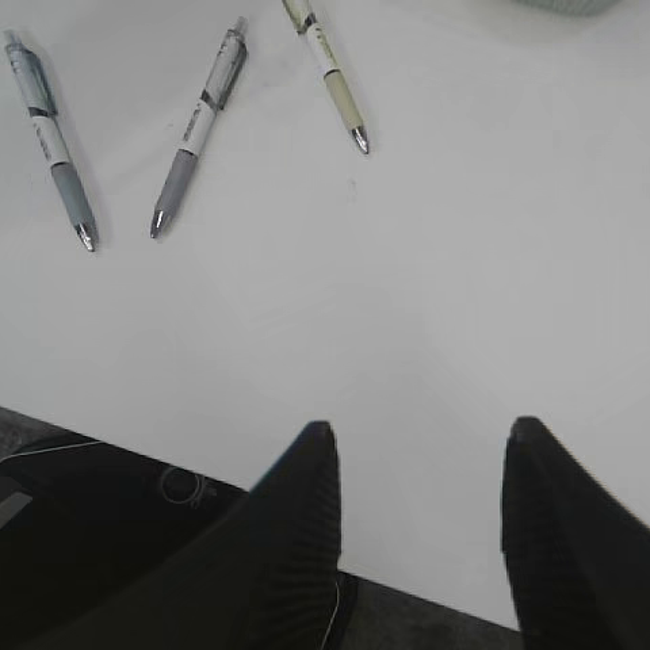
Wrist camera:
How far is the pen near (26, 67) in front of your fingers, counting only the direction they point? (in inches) 13.0 inches
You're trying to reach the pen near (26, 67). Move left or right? left
